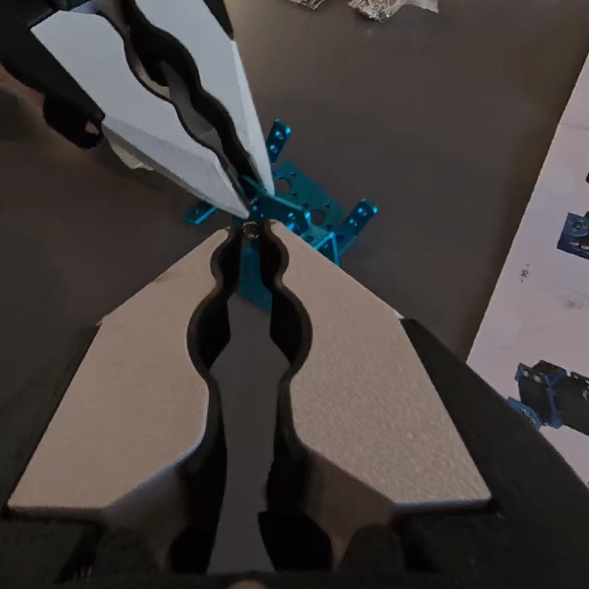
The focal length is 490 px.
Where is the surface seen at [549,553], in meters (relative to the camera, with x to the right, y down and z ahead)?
(0.030, 0.031, 0.063)

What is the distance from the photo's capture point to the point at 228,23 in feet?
0.620

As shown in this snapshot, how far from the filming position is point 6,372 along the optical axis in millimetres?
188

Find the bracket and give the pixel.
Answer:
(311, 215)

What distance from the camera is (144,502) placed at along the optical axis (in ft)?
0.215

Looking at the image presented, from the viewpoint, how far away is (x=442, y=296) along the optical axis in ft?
0.679

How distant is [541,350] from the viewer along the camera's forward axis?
0.193 metres

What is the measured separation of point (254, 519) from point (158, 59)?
18.1 cm

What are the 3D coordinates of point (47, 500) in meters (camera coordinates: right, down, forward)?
(-0.033, 0.027, 0.064)

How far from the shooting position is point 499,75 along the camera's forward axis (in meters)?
0.290

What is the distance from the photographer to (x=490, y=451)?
0.075m

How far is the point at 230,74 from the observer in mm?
187

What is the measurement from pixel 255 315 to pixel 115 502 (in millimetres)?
140

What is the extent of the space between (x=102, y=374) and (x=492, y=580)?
63 millimetres
